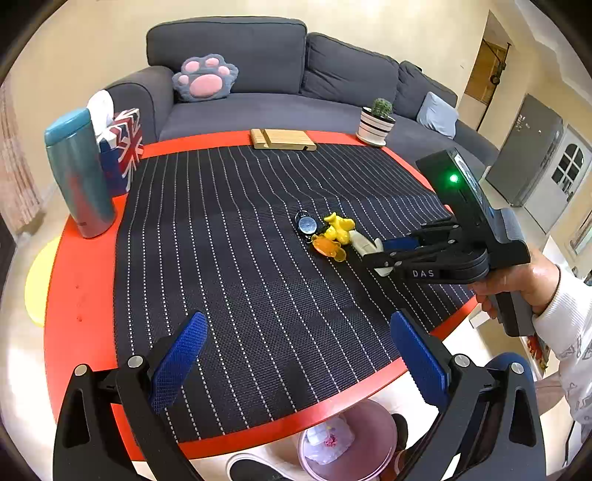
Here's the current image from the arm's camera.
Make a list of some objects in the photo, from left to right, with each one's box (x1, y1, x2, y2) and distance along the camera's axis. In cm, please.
1. union jack tissue box: [97, 108, 143, 197], 22.6 cm
2. gray sofa: [107, 17, 498, 178], 92.7 cm
3. paw print pillow: [172, 54, 239, 102], 67.1 cm
4. wooden block: [250, 129, 316, 151], 40.5 cm
5. black round keychain: [294, 211, 318, 243], 26.7 cm
6. orange plastic toy: [312, 235, 346, 262], 25.1 cm
7. yellow toy figurine: [323, 212, 355, 245], 26.6 cm
8. potted cactus: [356, 98, 395, 147], 48.6 cm

